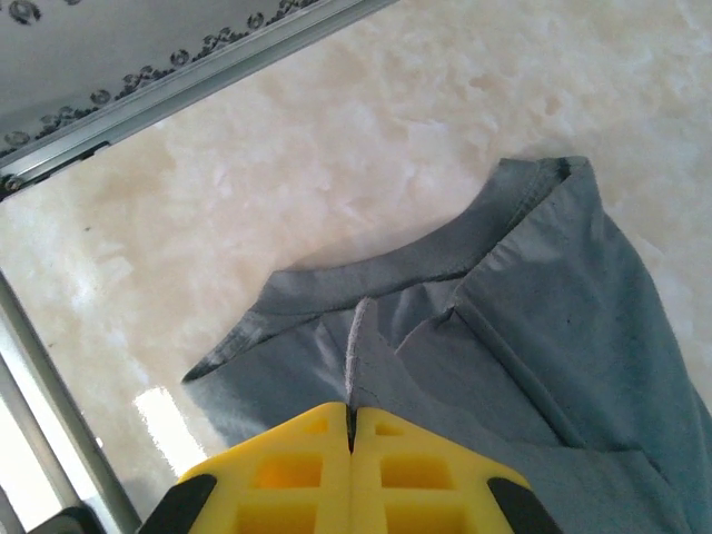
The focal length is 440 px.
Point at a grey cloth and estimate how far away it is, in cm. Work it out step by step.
Location: (513, 333)
Endpoints: (219, 345), (676, 345)
Size in pixels = 676 - 219 = 457 px
Real size ≈ 25.9 cm
Depth = focal length × real size / size in pixels = 440 × 25.9 / 457 = 24.9 cm
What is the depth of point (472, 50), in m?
0.280
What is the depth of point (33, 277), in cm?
23.9
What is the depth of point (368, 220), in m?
0.259
